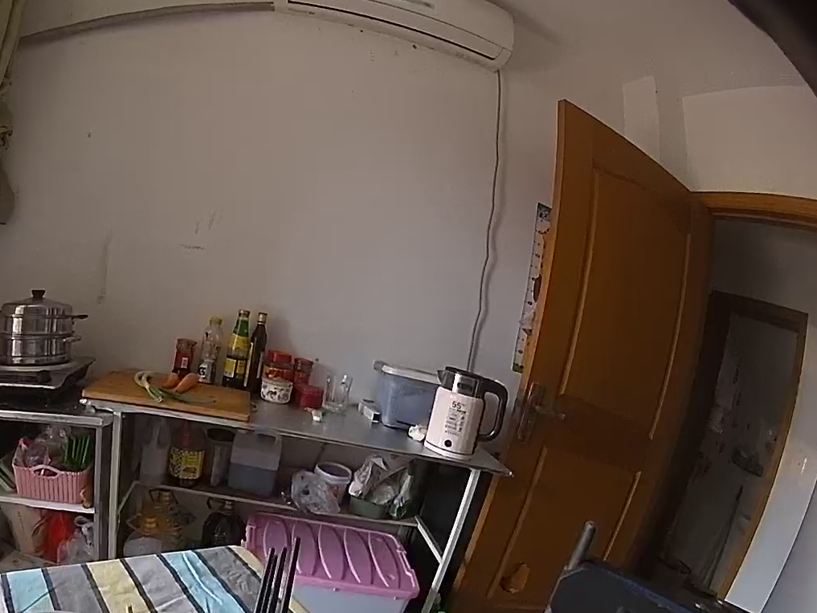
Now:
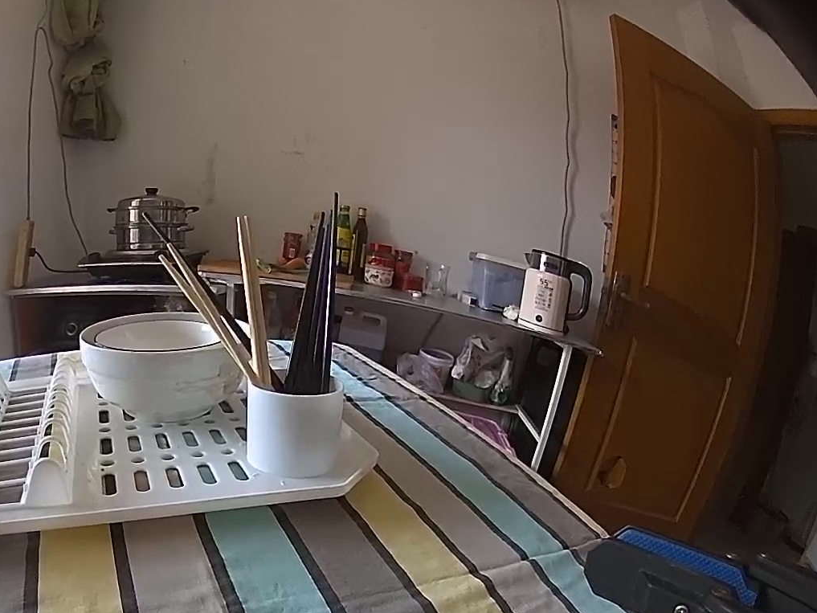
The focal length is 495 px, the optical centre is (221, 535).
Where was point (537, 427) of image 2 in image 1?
[439, 546]
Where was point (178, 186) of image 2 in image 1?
[67, 280]
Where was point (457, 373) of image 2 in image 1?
[355, 490]
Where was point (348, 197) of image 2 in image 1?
[248, 302]
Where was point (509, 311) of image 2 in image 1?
[415, 431]
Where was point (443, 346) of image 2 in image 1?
[340, 460]
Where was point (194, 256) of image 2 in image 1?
[80, 369]
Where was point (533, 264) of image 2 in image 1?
[446, 383]
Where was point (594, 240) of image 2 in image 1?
[505, 338]
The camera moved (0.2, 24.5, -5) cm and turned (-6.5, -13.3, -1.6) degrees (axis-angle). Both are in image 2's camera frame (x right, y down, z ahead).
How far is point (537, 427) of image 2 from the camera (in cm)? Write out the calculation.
In image 1: (439, 546)
Lens distortion: too large to triangulate
Estimated depth ≈ 132.6 cm
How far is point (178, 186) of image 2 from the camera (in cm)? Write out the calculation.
In image 1: (67, 280)
Lens distortion: too large to triangulate
Estimated depth ≈ 149.1 cm
